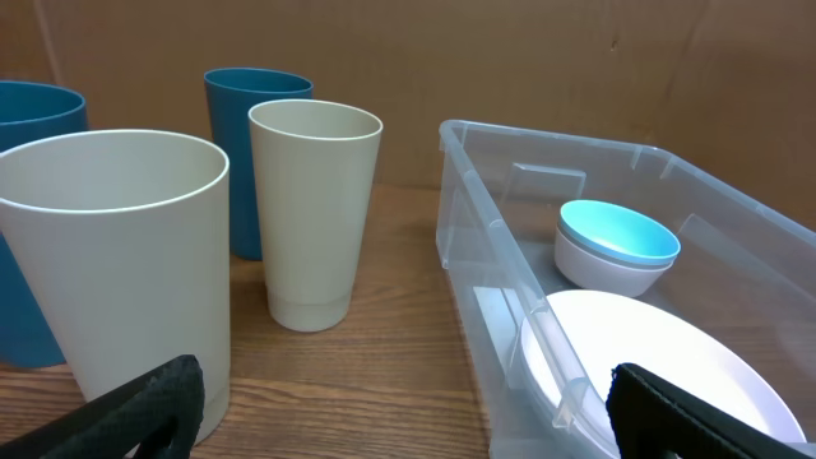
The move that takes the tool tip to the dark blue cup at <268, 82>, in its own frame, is 13.2cm left, 2.7cm up and 33.6cm forward.
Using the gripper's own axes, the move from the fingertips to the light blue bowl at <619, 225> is 23.5cm right, 12.6cm down and 34.9cm forward.
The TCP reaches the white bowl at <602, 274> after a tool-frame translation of 18.9cm right, 14.4cm down and 27.4cm forward.
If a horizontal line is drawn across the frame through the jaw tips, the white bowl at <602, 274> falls above it.
